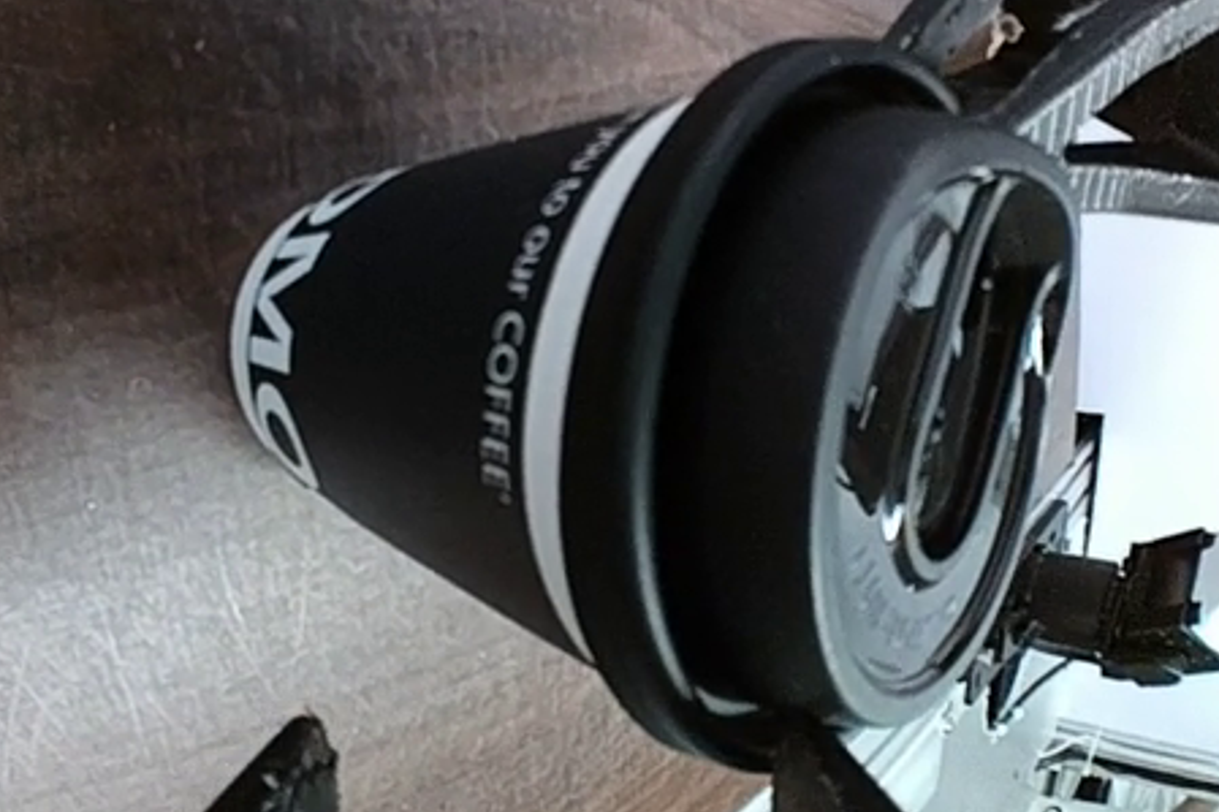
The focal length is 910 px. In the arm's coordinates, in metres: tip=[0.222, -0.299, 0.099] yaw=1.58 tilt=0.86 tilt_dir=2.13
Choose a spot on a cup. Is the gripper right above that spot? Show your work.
Cup: at (468, 389)
Spot straight below the gripper: (206, 564)
Error right in the picture ≈ -0.006 m (measured in the arm's xy plane; from this camera angle, the point appears right of the landing spot)
Error up in the picture ≈ 0.043 m
Picture right, in the arm's axes = (cos(yaw), sin(yaw)) = (cos(1.58), sin(1.58)) = (-0.009, 1.000)
Picture up, in the arm's axes = (-sin(yaw), cos(yaw)) = (-1.000, -0.009)
Move = error right × picture right + error up × picture up = -0.006 × (-0.009, 1.000) + 0.043 × (-1.000, -0.009) = (-0.043, -0.006) m
New position = tip + move = (0.222, -0.299) + (-0.043, -0.006) = (0.179, -0.305) m
Length of the move = √((-0.043)² + (-0.006)²) = 0.043 m
Lined up (within 0.02 m)? 0.043 ≥ 0.02, so no
